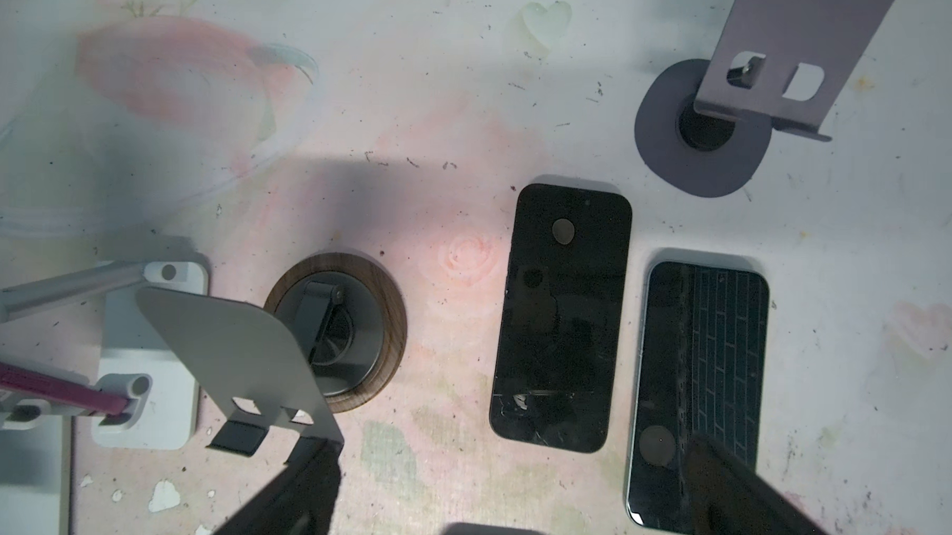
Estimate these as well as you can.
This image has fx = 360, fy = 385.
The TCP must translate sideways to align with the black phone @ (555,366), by thirty-two millimetres right.
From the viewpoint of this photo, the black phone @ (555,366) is two hundred nineteen millimetres away.
